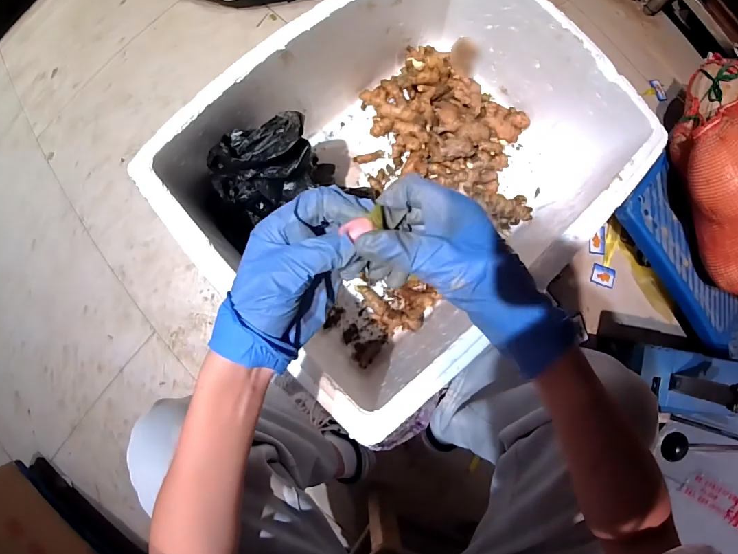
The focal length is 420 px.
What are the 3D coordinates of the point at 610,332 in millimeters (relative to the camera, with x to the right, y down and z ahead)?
(480, 107, 737)

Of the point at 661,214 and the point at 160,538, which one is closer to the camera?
the point at 160,538

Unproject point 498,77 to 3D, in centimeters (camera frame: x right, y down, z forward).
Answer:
(23.2, -37.0, 68.7)

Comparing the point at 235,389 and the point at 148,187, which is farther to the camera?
the point at 148,187

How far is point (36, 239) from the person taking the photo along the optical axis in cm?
72.7

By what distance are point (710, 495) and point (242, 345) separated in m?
0.674

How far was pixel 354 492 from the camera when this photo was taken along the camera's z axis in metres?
0.724

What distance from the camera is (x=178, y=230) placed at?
0.443 m

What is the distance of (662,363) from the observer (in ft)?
1.545

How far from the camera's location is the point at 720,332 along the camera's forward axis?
0.591 meters

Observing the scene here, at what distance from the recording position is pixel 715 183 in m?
0.423

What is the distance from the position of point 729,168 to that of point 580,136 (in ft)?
0.890

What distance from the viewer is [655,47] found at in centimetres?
80.5

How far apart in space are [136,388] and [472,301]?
73.9 centimetres

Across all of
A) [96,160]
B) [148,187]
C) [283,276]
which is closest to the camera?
[283,276]

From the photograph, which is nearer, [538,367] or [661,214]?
[538,367]

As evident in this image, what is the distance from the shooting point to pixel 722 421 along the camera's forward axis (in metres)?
0.490

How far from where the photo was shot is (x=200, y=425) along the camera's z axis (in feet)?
0.793

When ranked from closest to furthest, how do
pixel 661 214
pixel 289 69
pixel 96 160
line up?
pixel 289 69 → pixel 661 214 → pixel 96 160

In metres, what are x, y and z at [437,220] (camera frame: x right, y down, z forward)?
(0.039, -0.032, 0.240)

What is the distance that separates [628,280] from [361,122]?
2.013 feet

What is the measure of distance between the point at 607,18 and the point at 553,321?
1.001 m

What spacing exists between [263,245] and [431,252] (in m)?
0.098
